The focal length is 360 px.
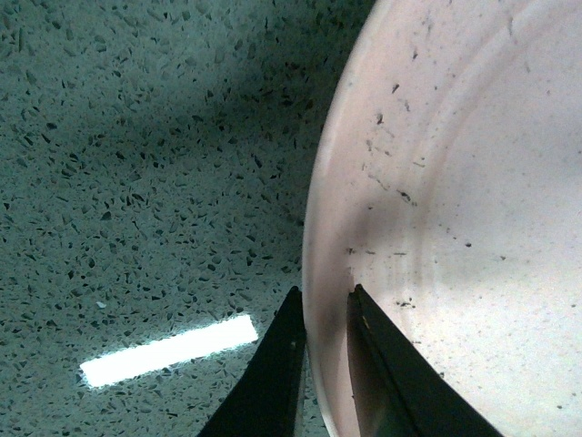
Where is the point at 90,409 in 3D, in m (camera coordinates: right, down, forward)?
(-0.068, 0.063, 0.122)

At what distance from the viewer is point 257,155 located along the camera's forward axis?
0.102 metres

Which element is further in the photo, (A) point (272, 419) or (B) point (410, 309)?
(B) point (410, 309)

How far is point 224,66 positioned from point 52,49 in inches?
1.75

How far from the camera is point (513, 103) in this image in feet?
0.320

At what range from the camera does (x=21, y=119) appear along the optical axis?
98mm

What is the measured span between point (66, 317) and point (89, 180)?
4.5 cm

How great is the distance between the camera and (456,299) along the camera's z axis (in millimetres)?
113

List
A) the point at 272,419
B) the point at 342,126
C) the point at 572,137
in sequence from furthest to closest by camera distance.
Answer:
the point at 572,137
the point at 342,126
the point at 272,419

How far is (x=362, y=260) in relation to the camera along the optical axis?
10.5cm

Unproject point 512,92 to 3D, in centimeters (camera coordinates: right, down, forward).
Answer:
(6.0, -3.5, 9.7)

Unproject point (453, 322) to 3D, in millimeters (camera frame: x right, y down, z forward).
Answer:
(52, 32, 115)

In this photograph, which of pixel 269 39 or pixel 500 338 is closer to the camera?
pixel 269 39

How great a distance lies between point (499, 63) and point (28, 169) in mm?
131

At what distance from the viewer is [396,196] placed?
10.2 cm

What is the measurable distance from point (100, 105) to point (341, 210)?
7.1 cm

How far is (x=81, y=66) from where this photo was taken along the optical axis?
0.094m

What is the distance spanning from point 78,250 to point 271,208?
59 millimetres

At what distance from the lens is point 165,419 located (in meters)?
0.123

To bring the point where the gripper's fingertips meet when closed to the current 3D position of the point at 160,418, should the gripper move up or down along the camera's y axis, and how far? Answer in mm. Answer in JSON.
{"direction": "down", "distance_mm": 45}

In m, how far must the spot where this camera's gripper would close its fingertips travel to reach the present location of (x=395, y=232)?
0.029

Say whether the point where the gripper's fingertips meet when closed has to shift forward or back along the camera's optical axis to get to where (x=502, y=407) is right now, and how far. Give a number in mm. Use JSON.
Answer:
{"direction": "forward", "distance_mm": 22}

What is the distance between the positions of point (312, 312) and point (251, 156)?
46 millimetres

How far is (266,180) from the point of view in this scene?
0.339ft

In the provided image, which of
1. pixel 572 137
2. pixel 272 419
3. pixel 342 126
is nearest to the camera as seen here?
pixel 272 419

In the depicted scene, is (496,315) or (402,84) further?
(496,315)

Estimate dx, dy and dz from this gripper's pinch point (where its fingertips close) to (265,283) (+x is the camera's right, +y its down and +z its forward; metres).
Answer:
(-0.016, -0.003, 0.009)
